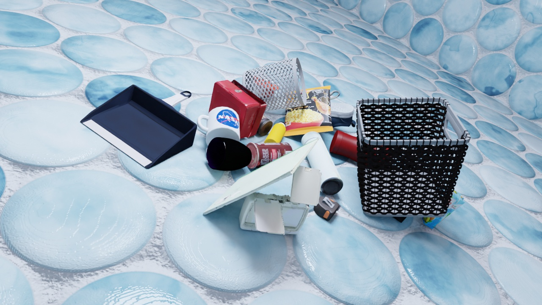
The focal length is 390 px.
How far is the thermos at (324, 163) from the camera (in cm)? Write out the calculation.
Opposite edges: (308, 132), (335, 193)
Actual size across the line of sight ≈ 19.9 cm
Size in pixels = √((335 - 308)² + (193 - 132)²) = 67 px
Distance from the camera = focal length × actual size / size in pixels = 390 × 19.9 / 67 = 115.8 cm
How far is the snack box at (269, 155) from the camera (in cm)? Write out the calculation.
Opposite edges: (246, 146), (290, 145)
Actual size across the line of sight ≈ 12.2 cm
Size in pixels = √((290 - 246)² + (146 - 145)²) = 44 px
Distance from the camera = focal length × actual size / size in pixels = 390 × 12.2 / 44 = 108.1 cm
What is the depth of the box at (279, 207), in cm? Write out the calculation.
Opposite edges: (244, 200), (319, 200)
Actual size across the line of sight ≈ 15.6 cm
Size in pixels = 319 - 244 = 75 px
Distance from the camera = focal length × actual size / size in pixels = 390 × 15.6 / 75 = 81.1 cm
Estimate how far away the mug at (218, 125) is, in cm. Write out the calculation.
Opposite edges: (196, 123), (239, 123)
Actual size across the line of sight ≈ 11.8 cm
Size in pixels = 239 - 196 = 43 px
Distance from the camera = focal length × actual size / size in pixels = 390 × 11.8 / 43 = 107.0 cm
